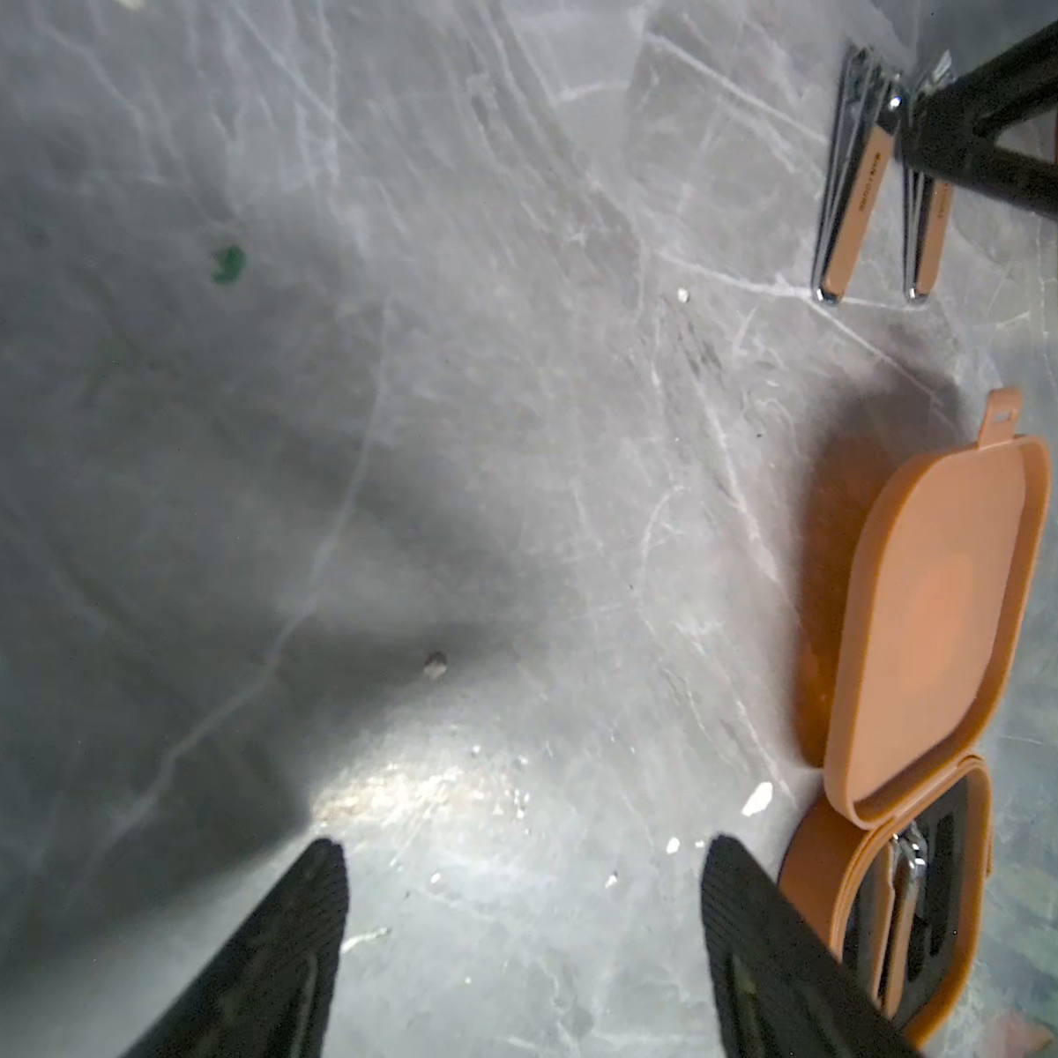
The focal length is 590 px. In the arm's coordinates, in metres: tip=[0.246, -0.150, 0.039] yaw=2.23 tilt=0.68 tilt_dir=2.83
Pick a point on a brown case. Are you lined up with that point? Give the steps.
Brown case: pixel (927, 622)
Spot straight below the gripper: (457, 787)
Gap right in the picture ≈ 0.149 m
Gap up in the picture ≈ 0.015 m
Picture right, in the arm's axes = (cos(yaw), sin(yaw)) = (cos(2.23), sin(2.23)) = (-0.612, 0.790)
Picture up, in the arm's axes = (-sin(yaw), cos(yaw)) = (-0.790, -0.612)
Move = gap right × picture right + gap up × picture up = 0.149 × (-0.612, 0.790) + 0.015 × (-0.790, -0.612) = (-0.103, 0.109) m
New position = tip + move = (0.246, -0.150) + (-0.103, 0.109) = (0.143, -0.041) m
Distance to move = √((-0.103)² + 0.109²) = 0.150 m
Lined up (within 0.02 m)? 0.150 ≥ 0.02, so no
